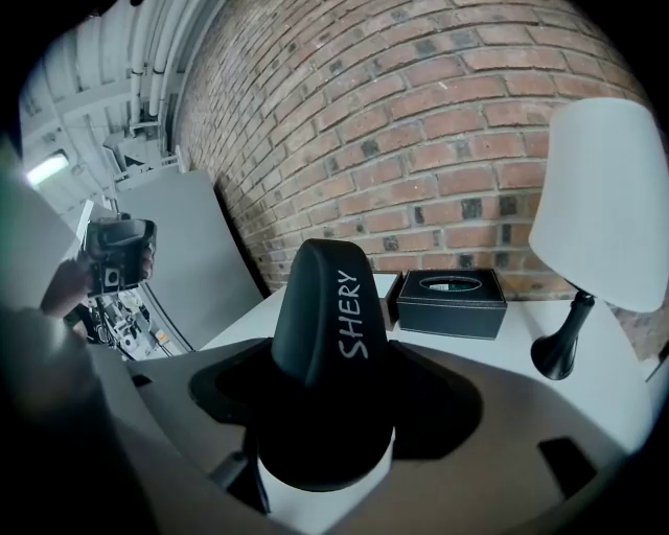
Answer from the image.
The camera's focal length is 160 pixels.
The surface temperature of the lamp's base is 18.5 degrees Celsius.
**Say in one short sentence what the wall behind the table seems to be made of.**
The wall seems to be made of bricks.

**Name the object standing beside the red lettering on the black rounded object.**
The lettering is white, not red.

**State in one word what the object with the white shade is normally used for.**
Lighting

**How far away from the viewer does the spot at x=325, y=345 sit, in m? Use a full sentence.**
Judging by eye, the spot at x=325, y=345 is 0.084 m from the camera.

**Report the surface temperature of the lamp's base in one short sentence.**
The lamp's base has a surface temperature of 18.5 degrees Celsius.

